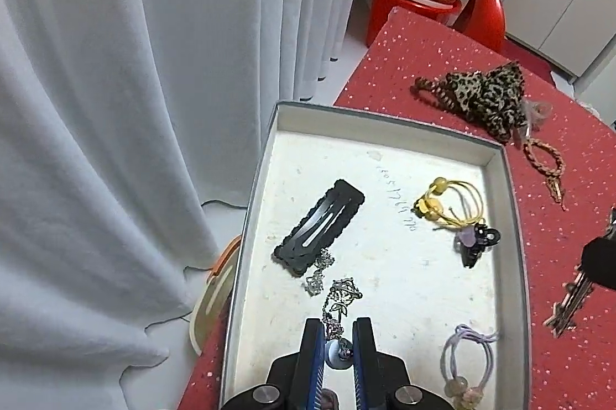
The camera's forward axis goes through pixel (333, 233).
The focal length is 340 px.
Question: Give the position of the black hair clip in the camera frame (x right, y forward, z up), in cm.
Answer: (-1.4, 25.3, 0.9)

